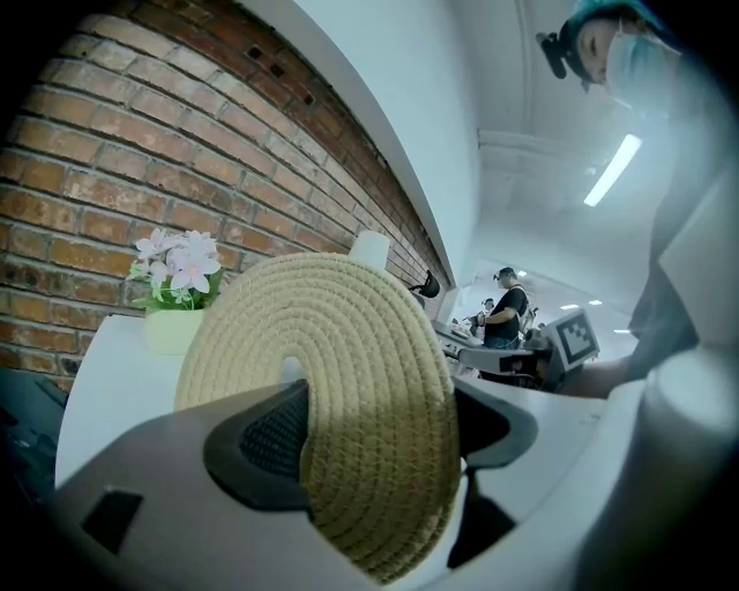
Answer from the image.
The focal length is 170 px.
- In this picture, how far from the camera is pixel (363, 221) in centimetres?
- approximately 67.1 centimeters
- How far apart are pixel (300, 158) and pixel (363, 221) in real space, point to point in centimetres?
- approximately 33.6 centimeters
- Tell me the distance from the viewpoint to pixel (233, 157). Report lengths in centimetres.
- approximately 25.9 centimeters
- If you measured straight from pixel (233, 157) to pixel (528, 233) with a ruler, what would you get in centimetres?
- approximately 372.5 centimeters
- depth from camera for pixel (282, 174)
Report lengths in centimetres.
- approximately 36.4 centimeters
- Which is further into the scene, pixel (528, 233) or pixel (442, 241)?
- pixel (528, 233)
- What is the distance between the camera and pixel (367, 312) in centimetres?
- approximately 9.1 centimeters
